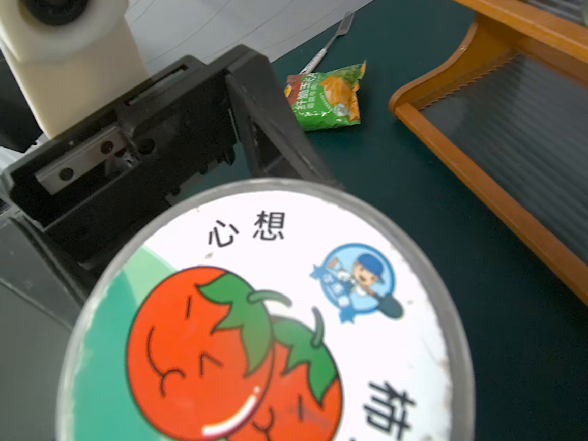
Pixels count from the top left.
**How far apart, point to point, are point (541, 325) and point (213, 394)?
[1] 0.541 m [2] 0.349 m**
2

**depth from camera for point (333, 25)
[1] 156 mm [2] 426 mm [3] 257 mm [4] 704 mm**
4

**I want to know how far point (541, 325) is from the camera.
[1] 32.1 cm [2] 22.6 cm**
1

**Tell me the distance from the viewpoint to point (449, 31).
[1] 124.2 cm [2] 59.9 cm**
2

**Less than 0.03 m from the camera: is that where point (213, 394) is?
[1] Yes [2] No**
2

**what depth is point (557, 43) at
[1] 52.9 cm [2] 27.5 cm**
2

